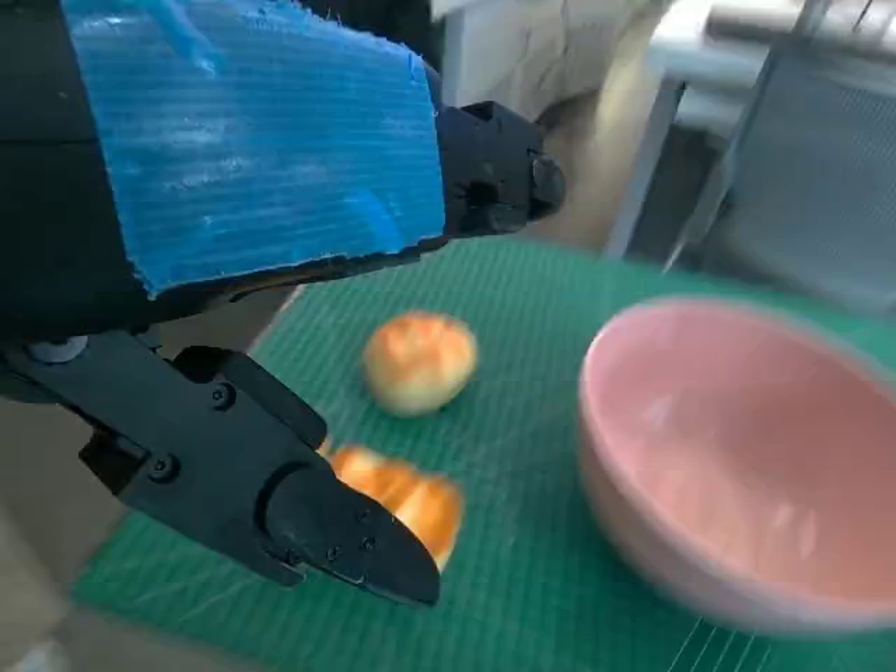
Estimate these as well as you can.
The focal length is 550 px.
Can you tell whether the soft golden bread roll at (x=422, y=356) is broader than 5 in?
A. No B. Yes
A.

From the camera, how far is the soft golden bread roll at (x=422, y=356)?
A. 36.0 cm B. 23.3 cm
A.

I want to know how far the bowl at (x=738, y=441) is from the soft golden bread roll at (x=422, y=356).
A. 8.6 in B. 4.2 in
A.

